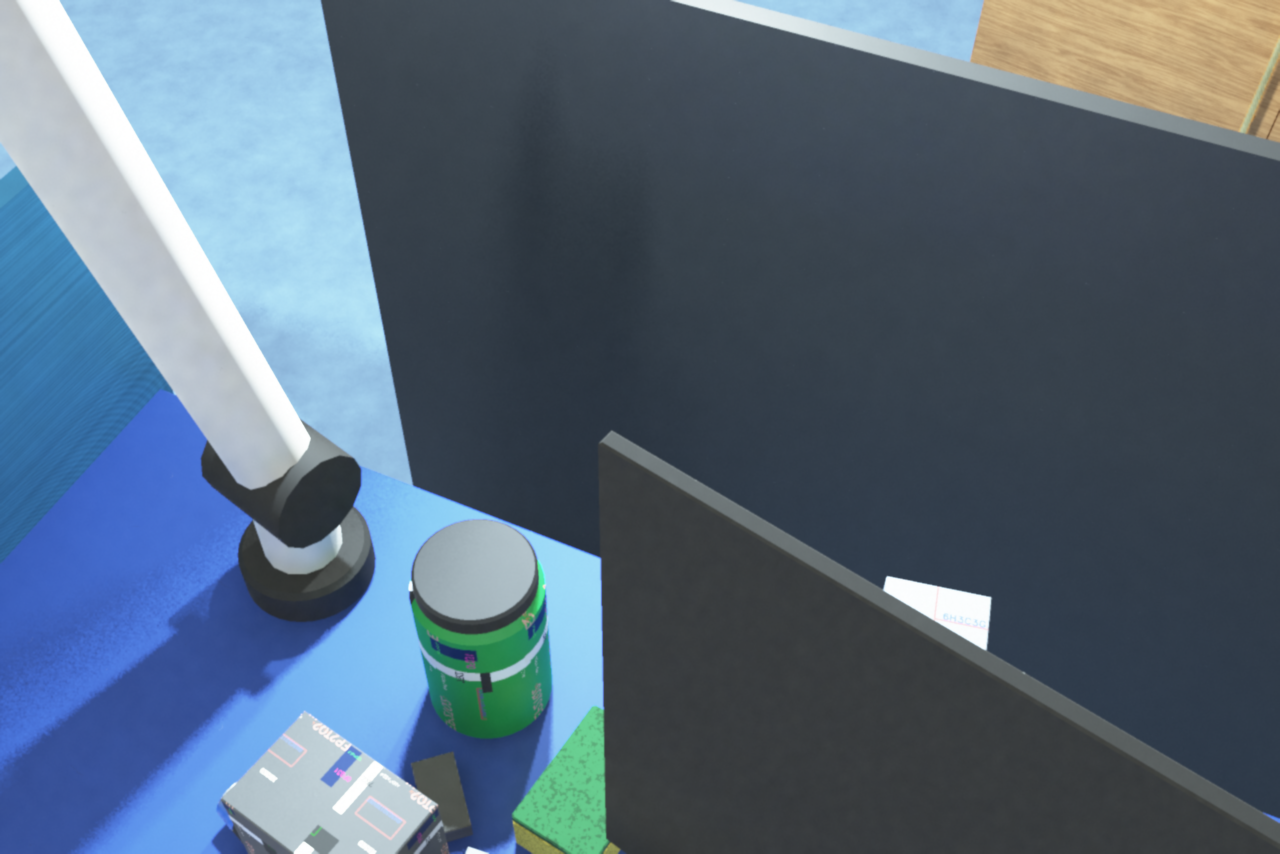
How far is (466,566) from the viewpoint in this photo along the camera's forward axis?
0.832 metres

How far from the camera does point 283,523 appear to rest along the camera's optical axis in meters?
0.876

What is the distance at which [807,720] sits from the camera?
52.5cm

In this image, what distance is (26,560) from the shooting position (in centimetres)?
100.5

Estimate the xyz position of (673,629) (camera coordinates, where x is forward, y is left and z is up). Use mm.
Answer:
(546, -13, -81)

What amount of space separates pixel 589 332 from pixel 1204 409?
1.860ft

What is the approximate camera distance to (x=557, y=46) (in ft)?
3.623

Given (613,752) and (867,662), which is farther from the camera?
(613,752)

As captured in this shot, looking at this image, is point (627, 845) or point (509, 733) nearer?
point (627, 845)

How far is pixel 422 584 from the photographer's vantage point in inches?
32.40

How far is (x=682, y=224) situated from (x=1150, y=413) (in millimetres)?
420

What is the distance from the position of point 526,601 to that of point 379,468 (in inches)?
45.56

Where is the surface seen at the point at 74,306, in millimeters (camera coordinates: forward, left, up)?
(986, 408, 87)

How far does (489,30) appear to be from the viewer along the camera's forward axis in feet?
3.683

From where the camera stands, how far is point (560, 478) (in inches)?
61.09

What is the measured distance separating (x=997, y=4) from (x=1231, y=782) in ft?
3.846

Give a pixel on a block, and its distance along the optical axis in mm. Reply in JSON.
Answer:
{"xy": [445, 792], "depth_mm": 875}

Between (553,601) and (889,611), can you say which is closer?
(889,611)
